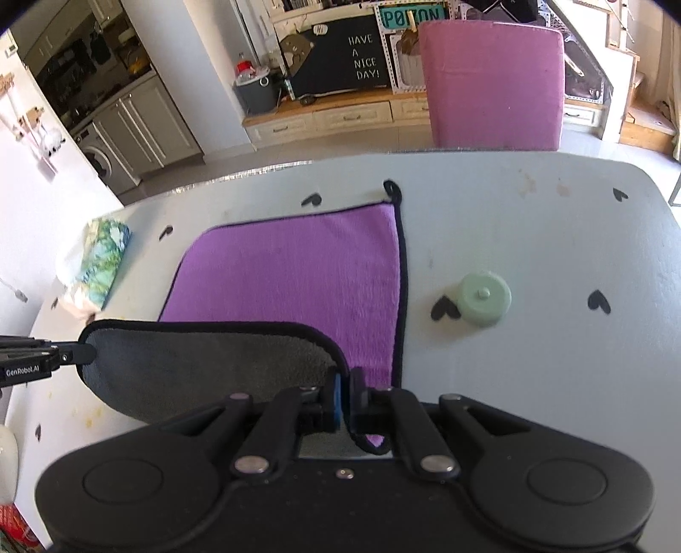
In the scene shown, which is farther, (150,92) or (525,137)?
(150,92)

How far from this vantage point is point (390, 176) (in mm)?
383

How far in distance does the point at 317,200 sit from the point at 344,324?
0.185m

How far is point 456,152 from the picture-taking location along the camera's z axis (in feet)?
1.267

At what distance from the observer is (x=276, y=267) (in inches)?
13.25

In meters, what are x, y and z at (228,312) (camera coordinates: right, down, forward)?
(-0.126, 0.018, 0.320)

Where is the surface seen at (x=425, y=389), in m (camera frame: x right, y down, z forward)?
(0.062, 0.075, 0.237)

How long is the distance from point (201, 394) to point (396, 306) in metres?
0.177

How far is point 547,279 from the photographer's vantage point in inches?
10.19

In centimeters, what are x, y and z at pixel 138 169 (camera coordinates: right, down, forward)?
(-184.7, -111.2, 220.5)

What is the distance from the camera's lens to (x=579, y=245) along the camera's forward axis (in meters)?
0.268

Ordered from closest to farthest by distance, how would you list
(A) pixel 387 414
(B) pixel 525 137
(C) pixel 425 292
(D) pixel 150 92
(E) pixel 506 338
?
(A) pixel 387 414
(E) pixel 506 338
(C) pixel 425 292
(B) pixel 525 137
(D) pixel 150 92

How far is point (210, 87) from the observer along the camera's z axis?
5.137 feet

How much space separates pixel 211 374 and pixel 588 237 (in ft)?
1.225

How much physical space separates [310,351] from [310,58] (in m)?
1.948

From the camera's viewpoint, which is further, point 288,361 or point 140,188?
point 140,188

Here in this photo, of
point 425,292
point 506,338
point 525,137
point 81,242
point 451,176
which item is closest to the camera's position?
point 506,338

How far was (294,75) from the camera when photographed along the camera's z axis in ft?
5.191

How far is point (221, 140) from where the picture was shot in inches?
76.28

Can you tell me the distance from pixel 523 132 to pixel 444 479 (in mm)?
1811

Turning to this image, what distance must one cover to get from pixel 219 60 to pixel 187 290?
76.74 inches

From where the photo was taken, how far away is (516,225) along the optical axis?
300mm
